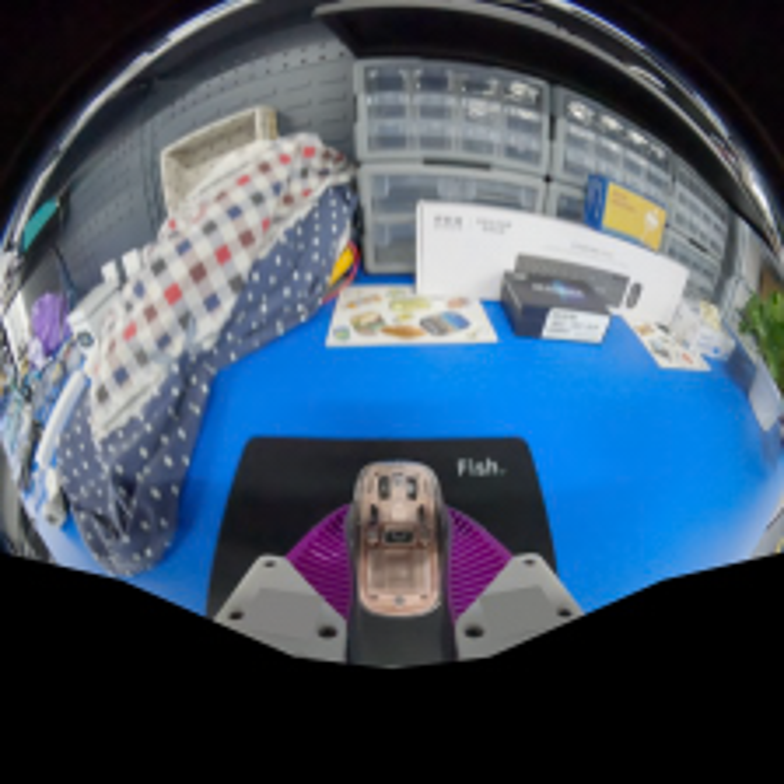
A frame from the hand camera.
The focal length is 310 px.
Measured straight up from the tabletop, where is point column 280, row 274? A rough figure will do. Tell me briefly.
It's 9 centimetres up.

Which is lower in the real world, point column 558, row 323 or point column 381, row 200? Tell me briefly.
Point column 558, row 323 is lower.

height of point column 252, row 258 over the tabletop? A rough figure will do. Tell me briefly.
Its height is 11 centimetres.

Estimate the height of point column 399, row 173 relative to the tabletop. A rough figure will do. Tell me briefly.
Its height is 18 centimetres.

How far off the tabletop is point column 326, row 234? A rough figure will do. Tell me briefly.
It's 11 centimetres up.

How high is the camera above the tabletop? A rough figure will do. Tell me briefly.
The camera is at 23 centimetres.

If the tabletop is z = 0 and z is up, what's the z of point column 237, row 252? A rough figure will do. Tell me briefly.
Its height is 13 centimetres.

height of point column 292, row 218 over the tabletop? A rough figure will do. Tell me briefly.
Its height is 14 centimetres.

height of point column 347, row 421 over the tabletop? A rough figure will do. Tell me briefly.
It's 0 centimetres up.

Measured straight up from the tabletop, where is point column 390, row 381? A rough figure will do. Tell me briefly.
Its height is 0 centimetres.

